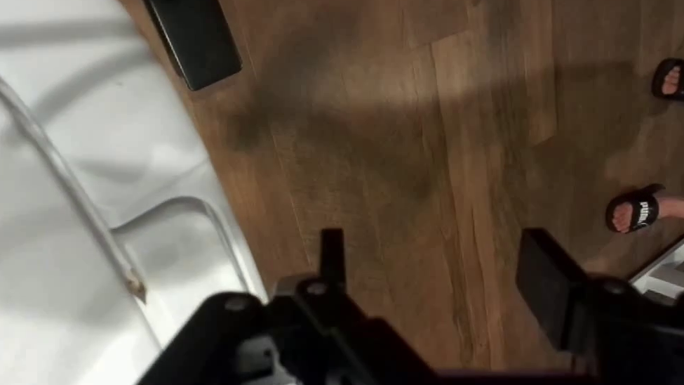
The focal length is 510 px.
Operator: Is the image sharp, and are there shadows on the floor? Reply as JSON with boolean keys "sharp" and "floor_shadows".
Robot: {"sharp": false, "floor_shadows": true}
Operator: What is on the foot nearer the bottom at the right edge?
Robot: a black Puma slide sandal
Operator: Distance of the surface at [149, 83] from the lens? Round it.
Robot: That's 16cm.
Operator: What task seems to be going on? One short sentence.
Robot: The gripper is held open above a wooden floor, but the exact task isn't clear.
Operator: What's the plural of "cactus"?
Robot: cacti or cactuses
